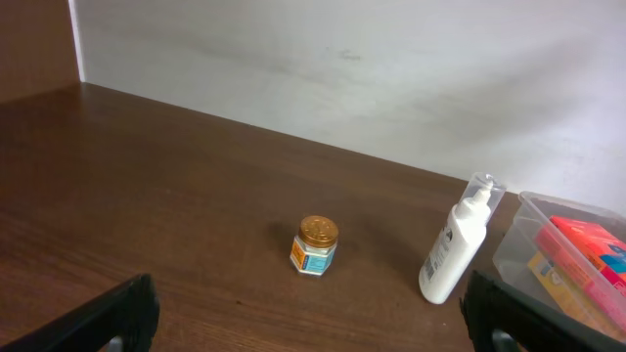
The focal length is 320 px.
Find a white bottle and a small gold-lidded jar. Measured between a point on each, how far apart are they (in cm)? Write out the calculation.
White bottle: at (462, 236), depth ≈ 28.1 cm
Small gold-lidded jar: at (314, 245), depth ≈ 30.2 cm
Difference across the image ≈ 13.2 cm
Depth difference = 30.2 − 28.1 = 2.1 cm
Straight-line distance = √(difference across the image² + depth difference²) = √(13.2² + 2.1²) = 13.4 cm
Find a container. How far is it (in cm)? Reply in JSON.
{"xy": [542, 265], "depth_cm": 32.9}
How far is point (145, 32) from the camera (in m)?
0.592
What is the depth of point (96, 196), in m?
0.363
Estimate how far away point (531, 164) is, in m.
0.588
